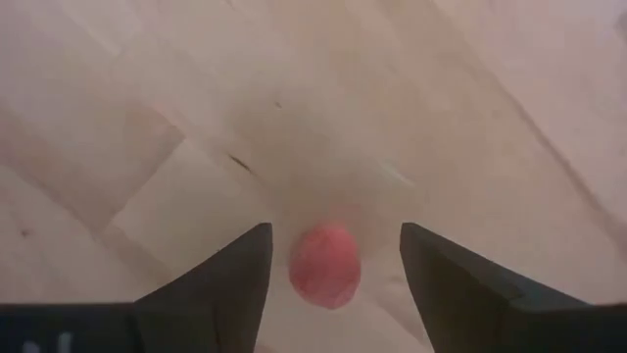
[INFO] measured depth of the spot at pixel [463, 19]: 0.114 m
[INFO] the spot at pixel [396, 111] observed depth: 0.116 m
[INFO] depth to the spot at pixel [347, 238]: 0.120 m
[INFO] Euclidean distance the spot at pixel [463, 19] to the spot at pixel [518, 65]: 0.028 m
